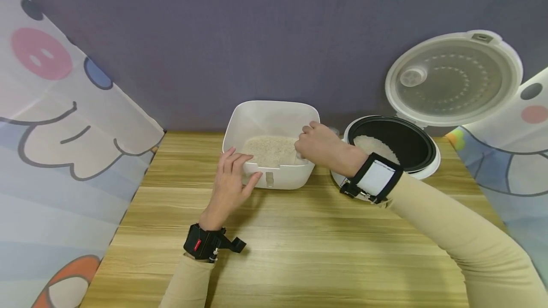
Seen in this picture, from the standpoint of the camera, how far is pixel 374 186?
0.910ft

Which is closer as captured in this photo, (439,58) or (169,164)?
(439,58)

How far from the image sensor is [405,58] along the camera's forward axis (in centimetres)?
40.2

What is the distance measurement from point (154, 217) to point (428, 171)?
65.9cm

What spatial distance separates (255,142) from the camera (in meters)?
0.615

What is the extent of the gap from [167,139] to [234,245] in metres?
0.485

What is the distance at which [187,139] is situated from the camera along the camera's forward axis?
67.5 cm

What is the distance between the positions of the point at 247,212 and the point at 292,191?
0.463ft

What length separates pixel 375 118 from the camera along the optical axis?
1.590 feet

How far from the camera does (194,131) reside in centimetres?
71.1

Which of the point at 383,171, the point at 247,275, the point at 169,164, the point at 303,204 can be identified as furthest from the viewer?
the point at 169,164

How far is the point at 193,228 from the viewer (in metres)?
0.384

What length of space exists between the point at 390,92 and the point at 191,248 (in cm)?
57.3

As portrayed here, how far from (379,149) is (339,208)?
0.206 metres

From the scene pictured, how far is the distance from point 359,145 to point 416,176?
6.21 inches

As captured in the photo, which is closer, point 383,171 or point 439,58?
point 383,171

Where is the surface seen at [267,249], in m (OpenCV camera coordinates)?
(-0.021, 0.256, 0.468)

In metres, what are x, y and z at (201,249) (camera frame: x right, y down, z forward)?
(-0.140, 0.200, 0.362)

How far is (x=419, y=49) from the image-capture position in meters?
0.377

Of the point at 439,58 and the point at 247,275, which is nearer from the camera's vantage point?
the point at 439,58

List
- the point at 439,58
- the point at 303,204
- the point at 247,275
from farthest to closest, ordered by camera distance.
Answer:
the point at 303,204 > the point at 247,275 > the point at 439,58

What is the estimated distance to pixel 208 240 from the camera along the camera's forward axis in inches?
14.48

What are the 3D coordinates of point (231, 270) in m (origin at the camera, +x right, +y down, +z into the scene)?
(-0.101, 0.294, 0.440)
